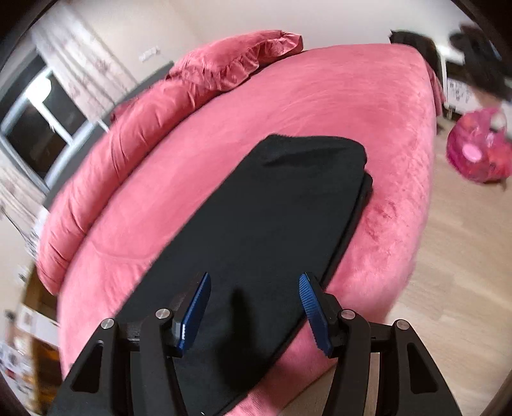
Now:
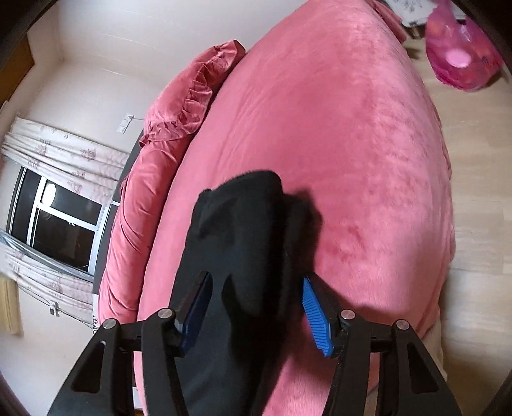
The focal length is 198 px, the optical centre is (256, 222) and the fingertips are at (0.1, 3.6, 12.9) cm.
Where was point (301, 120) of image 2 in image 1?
[363, 130]
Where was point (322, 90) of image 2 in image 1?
[383, 121]
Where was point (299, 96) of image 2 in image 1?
[363, 114]
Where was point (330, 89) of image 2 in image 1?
[390, 123]
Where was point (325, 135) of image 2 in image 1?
[381, 148]
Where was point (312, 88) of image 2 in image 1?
[375, 114]
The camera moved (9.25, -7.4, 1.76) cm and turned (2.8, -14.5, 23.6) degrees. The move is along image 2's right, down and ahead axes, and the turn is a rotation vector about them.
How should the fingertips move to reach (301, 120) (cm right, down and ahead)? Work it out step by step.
In image 1: (363, 130)
Lens distortion: too large to triangulate
Estimated depth ≈ 18.0 cm
Right of the camera ≈ 4.6 cm
Down from the camera ≈ -10.5 cm
Offset = (right, down, depth) − fingertips = (4.6, -10.5, 18.0) − (0.1, 3.6, 12.9) = (4.5, -14.1, 5.1) cm
Would the fingertips close on that exact spot? no
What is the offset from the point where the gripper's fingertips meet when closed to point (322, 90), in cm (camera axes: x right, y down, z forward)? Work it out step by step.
In image 1: (383, 121)
Lens distortion: too large to triangulate
Estimated depth ≈ 16.7 cm
Right of the camera ≈ 7.0 cm
Down from the camera ≈ -14.0 cm
Offset = (right, down, depth) − fingertips = (7.0, -14.0, 16.7) − (0.1, 3.6, 12.9) = (6.9, -17.6, 3.8) cm
Would the fingertips close on that exact spot? no
